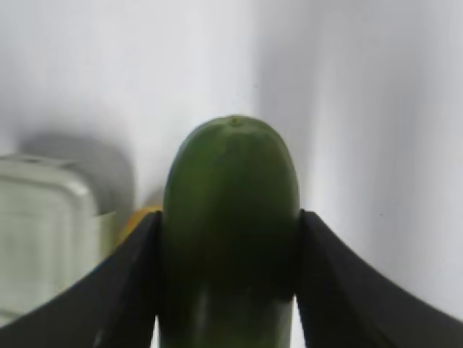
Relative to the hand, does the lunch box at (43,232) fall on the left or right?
left

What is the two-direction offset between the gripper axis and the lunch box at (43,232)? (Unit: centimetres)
12.2 left, then 6.8 down

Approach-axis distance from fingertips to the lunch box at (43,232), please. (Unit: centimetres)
10.0

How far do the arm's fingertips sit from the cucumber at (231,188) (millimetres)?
35

